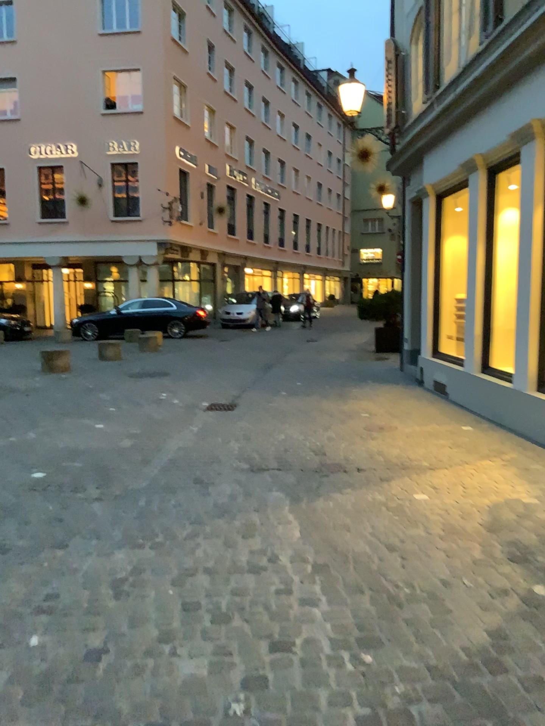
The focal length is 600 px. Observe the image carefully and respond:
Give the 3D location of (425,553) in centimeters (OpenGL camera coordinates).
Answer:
(76, -97, -296)

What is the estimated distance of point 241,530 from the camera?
3.32 m

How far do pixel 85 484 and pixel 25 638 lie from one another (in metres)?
1.99

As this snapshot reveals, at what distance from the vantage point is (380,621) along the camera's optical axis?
2.35m

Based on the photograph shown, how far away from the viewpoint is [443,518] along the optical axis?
3.40m

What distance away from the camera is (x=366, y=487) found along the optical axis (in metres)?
4.00

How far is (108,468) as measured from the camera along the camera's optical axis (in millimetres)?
4645

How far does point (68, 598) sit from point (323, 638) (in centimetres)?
113

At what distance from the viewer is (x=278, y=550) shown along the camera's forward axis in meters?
3.04

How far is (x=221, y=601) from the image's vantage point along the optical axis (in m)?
2.54

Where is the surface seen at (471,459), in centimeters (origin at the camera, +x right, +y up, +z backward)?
(153, -80, -461)

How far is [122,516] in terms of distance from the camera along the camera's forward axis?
11.9 ft

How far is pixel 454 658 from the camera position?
82.8 inches

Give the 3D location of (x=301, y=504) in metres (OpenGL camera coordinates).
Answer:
(0.18, -0.92, -3.70)

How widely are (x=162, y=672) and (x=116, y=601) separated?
57 cm

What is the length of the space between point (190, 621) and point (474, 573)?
1294 mm
